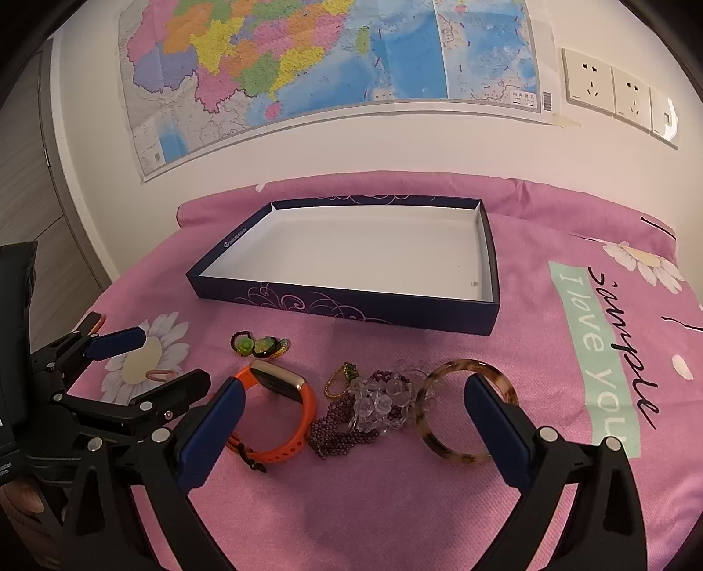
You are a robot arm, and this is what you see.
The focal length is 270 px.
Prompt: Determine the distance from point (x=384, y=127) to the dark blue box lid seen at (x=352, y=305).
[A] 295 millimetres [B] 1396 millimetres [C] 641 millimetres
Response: [A]

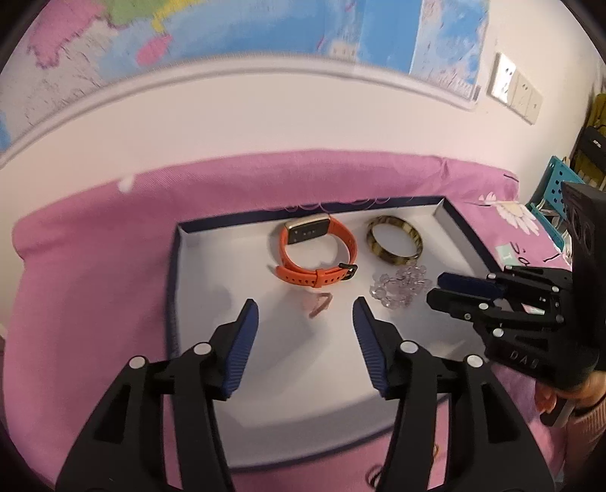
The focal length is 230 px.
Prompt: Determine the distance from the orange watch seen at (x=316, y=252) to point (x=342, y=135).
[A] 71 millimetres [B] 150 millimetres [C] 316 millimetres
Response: [B]

